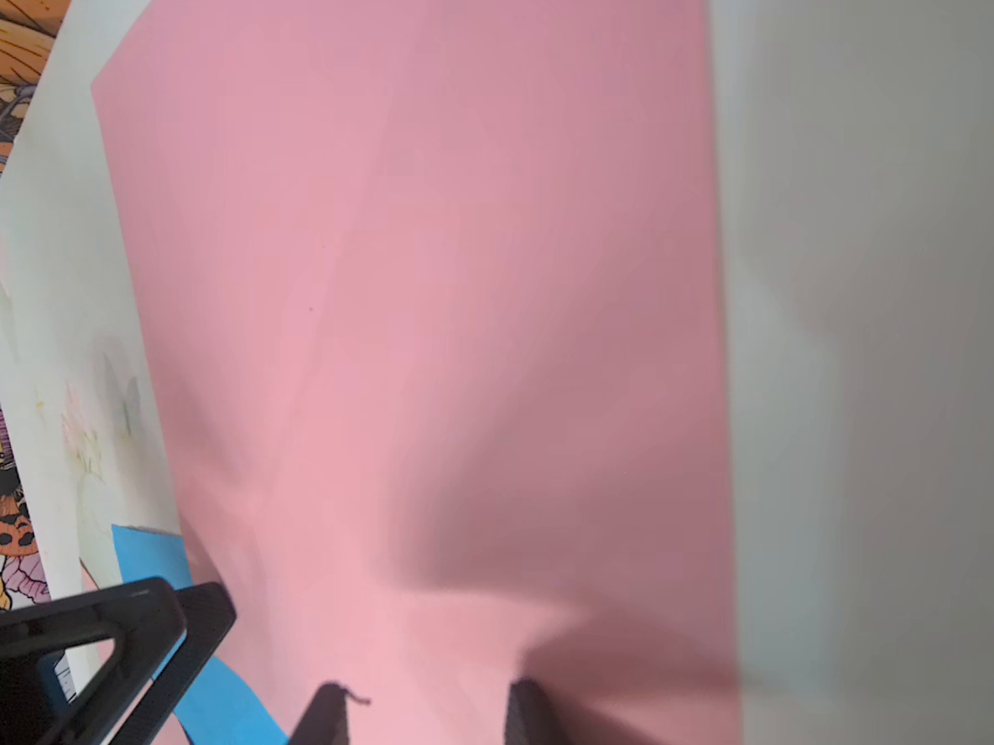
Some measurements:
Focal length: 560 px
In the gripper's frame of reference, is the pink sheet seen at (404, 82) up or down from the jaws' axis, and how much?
up 3.4 in
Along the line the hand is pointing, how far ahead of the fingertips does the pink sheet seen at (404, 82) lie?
1.2 in
